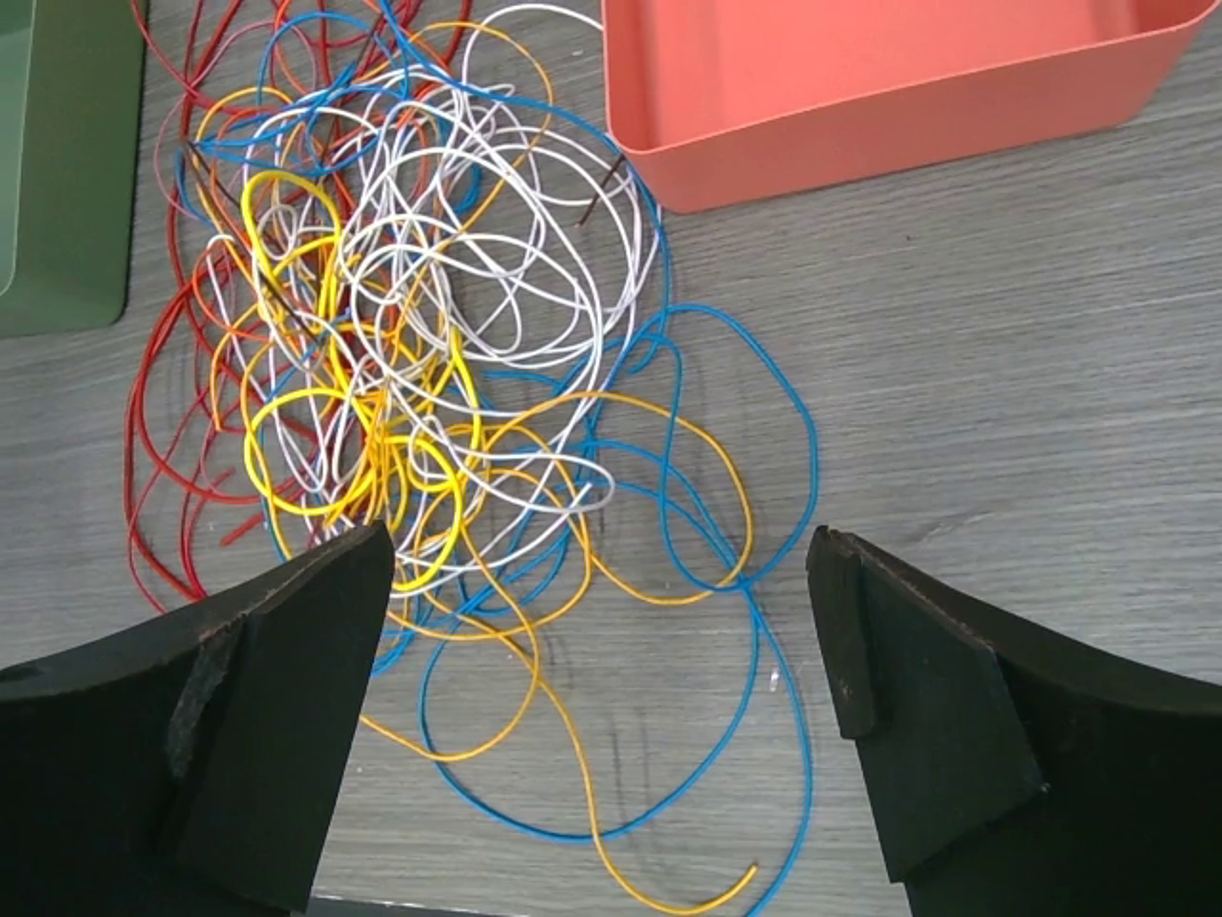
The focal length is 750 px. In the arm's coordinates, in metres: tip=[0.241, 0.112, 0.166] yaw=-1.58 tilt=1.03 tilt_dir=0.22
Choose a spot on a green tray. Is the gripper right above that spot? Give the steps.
Green tray: at (69, 52)
Going straight down, the gripper lands at: (739, 549)
Offset right in the picture ≈ -0.327 m
Offset up in the picture ≈ 0.245 m
Picture right, in the arm's axes = (cos(yaw), sin(yaw)) = (cos(-1.58), sin(-1.58)) = (-0.009, -1.000)
Picture up, in the arm's axes = (-sin(yaw), cos(yaw)) = (1.000, -0.009)
Move = offset right × picture right + offset up × picture up = -0.327 × (-0.009, -1.000) + 0.245 × (1.000, -0.009) = (0.248, 0.325) m
Target = tip + move = (0.241, 0.112) + (0.248, 0.325) = (0.489, 0.437) m
Length of the move = √(0.248² + 0.325²) = 0.409 m
Lined up (within 0.02 m)? 0.409 ≥ 0.02, so no
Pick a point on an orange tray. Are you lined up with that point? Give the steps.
Orange tray: at (739, 100)
Going straight down, the gripper lands at: (739, 549)
Offset right in the picture ≈ 0.002 m
Offset up in the picture ≈ 0.183 m
Picture right, in the arm's axes = (cos(yaw), sin(yaw)) = (cos(-1.58), sin(-1.58)) = (-0.009, -1.000)
Picture up, in the arm's axes = (-sin(yaw), cos(yaw)) = (1.000, -0.009)
Move = offset right × picture right + offset up × picture up = 0.002 × (-0.009, -1.000) + 0.183 × (1.000, -0.009) = (0.183, -0.004) m
Target = tip + move = (0.241, 0.112) + (0.183, -0.004) = (0.424, 0.108) m
Length of the move = √(0.183² + (-0.004)²) = 0.183 m
Lined up (within 0.02 m)? 0.183 ≥ 0.02, so no
